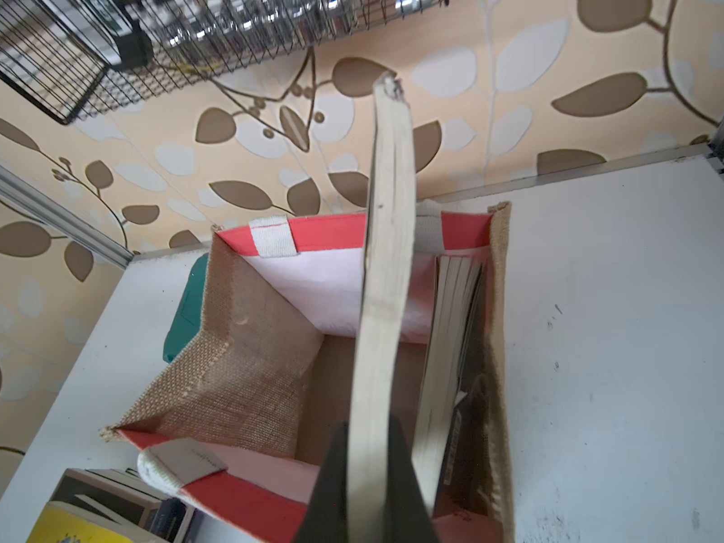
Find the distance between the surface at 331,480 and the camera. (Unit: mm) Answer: 69
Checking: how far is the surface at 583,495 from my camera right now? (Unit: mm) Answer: 289
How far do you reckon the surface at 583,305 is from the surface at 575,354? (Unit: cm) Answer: 5.9
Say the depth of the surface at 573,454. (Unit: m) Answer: 0.306
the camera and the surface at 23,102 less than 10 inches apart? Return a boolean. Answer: false
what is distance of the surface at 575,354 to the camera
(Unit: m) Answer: 0.347
